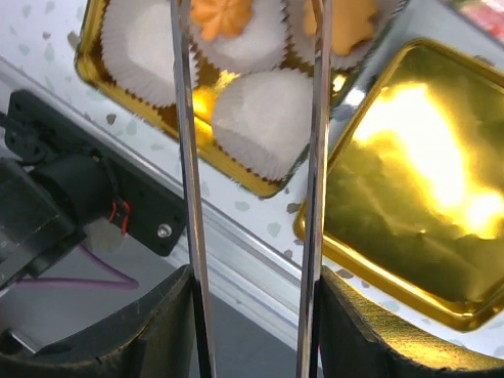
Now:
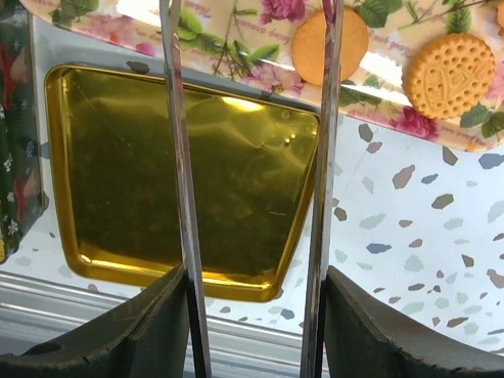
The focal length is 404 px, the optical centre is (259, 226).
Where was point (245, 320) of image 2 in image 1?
hidden
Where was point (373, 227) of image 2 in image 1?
out of view
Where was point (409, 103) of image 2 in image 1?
out of view
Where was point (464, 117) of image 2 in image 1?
out of view
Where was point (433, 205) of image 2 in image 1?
out of view
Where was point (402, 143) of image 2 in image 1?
out of view
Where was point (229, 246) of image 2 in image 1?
[450, 264]
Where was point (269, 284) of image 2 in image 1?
[465, 316]
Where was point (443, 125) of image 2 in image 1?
out of view
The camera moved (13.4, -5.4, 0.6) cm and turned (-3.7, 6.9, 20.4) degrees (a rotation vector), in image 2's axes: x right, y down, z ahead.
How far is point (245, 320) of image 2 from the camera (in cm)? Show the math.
Same point in image 1: hidden, so can't triangulate
Depth ≈ 38.2 cm
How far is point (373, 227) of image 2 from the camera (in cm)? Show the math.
Same point in image 1: out of view, so can't triangulate
Depth ≈ 31.2 cm
